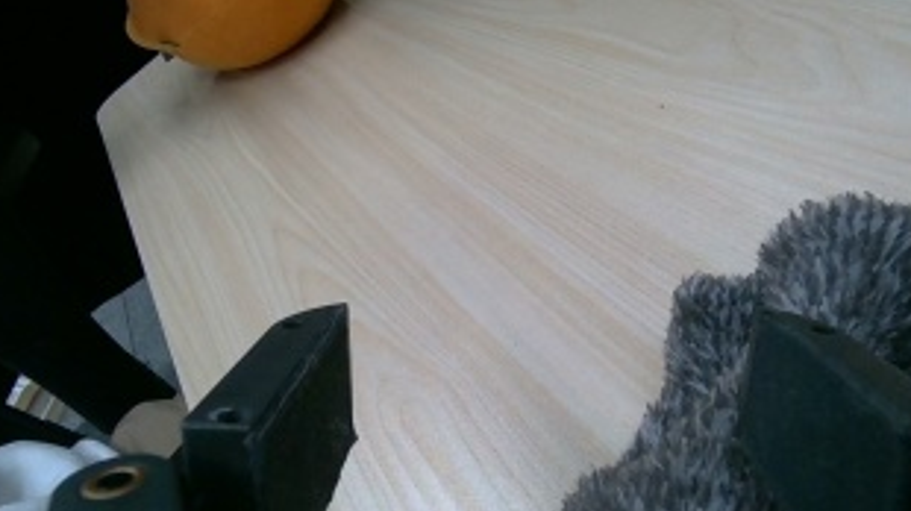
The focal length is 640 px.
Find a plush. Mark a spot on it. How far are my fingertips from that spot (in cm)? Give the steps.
Where the fingertips would meet: pixel (534, 336), depth ≈ 11.2 cm
Plush: pixel (227, 1), depth ≈ 36.5 cm
Ahead = object depth - fingertip depth = 36.5 - 11.2 = 25.3 cm
Right of the fingertips ≈ -15.6 cm
Down from the fingertips ≈ -17.8 cm
Straight-line distance = √(ahead² + right² + down²) = √(25.3² + (-15.6)² + (-17.8)²) = 34.6 cm
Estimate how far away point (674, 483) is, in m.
0.100
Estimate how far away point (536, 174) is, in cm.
23.5
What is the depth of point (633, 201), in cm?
20.6
